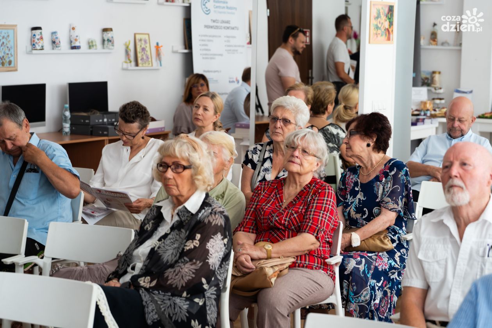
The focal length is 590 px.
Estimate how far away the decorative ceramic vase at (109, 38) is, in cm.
680.1
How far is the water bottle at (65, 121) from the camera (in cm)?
628.5
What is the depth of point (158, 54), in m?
7.539
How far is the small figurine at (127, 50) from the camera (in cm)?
716.0
